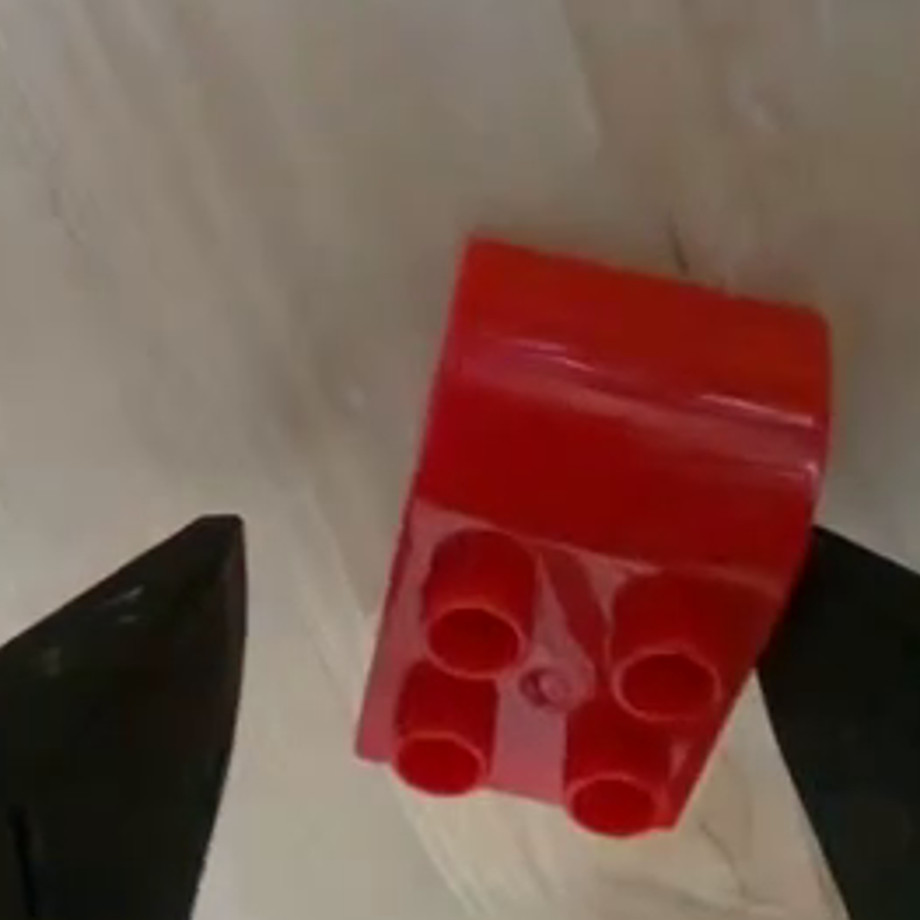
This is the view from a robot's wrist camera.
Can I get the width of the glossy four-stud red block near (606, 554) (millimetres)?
Somewhere near 31 millimetres.

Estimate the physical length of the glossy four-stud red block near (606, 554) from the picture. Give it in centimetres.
My estimate is 4.9 centimetres.

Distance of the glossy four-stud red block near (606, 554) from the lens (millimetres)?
Somewhere near 90 millimetres.

